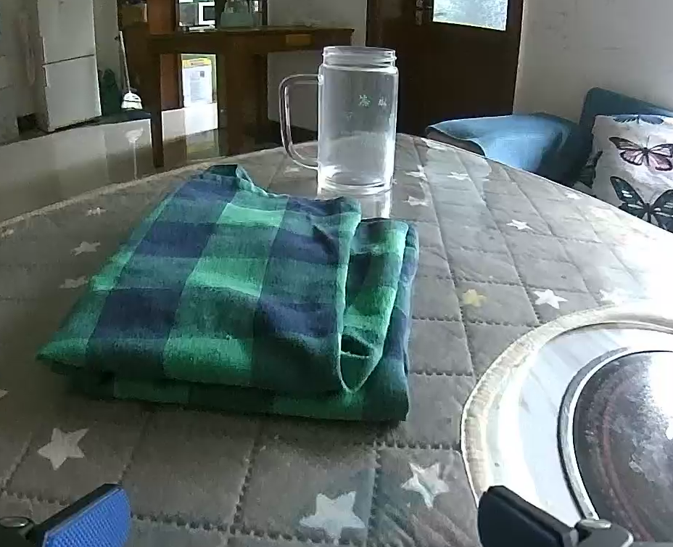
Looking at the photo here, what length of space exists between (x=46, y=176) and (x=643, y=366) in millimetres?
3396

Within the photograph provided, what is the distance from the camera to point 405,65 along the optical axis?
2724mm

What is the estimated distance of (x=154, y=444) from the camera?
0.229 m

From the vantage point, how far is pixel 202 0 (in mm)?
4414

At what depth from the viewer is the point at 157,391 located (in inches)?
9.73

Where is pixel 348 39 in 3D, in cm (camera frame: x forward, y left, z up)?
(267.7, -7.6, 124.4)

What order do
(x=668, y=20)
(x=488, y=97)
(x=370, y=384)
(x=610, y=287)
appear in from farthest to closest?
(x=488, y=97)
(x=668, y=20)
(x=610, y=287)
(x=370, y=384)

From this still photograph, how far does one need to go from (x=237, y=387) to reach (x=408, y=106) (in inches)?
107.84

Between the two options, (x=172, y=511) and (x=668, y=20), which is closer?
(x=172, y=511)

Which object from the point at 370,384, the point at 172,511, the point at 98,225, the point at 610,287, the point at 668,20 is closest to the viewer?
the point at 172,511

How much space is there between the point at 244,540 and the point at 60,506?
0.270ft

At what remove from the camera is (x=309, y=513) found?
7.88 inches

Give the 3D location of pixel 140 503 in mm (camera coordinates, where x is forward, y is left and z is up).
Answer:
(198, 81, -93)

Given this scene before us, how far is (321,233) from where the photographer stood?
35.4cm

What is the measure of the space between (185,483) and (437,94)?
8.837 ft

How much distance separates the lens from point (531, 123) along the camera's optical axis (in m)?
1.702

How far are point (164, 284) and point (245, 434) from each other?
0.099 m

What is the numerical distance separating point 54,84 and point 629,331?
15.102ft

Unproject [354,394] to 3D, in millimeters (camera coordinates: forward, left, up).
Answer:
(244, -8, -55)

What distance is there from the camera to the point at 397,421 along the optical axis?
25.2 cm

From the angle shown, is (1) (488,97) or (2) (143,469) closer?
(2) (143,469)

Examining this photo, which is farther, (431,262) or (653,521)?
(431,262)

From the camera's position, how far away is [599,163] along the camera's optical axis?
1.512 m
